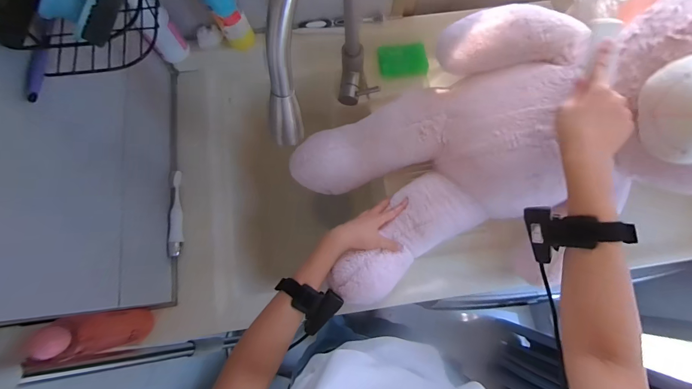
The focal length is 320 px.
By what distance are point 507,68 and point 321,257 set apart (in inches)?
17.26

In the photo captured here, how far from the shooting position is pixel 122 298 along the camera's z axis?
18.18 inches

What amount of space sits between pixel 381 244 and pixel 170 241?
0.40 m

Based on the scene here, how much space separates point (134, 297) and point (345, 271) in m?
0.33

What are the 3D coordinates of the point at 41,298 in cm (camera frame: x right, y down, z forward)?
(-30.2, 10.3, 31.4)

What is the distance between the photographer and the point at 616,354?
0.32 m

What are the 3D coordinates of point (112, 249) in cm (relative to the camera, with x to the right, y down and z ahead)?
(-32.4, 7.7, 43.9)

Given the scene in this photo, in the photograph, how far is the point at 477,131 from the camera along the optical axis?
20.68 inches

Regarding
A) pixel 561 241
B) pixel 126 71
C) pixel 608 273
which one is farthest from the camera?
pixel 126 71

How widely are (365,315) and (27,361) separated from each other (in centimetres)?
123.2

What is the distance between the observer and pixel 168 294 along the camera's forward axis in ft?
1.91

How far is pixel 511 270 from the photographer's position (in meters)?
0.66

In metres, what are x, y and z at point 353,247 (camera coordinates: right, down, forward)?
(0.013, 0.085, 0.509)

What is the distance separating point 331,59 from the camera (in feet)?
2.67

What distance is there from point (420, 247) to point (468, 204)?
0.11 m

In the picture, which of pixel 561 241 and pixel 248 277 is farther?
pixel 248 277

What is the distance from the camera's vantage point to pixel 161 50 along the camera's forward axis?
2.192ft

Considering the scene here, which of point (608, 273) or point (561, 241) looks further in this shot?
point (561, 241)

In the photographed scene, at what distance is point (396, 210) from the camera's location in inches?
22.58

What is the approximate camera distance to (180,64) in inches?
28.82

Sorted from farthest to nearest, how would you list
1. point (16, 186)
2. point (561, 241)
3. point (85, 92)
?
point (85, 92) → point (561, 241) → point (16, 186)

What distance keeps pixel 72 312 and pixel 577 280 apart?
59.0cm

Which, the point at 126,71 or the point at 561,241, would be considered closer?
the point at 561,241
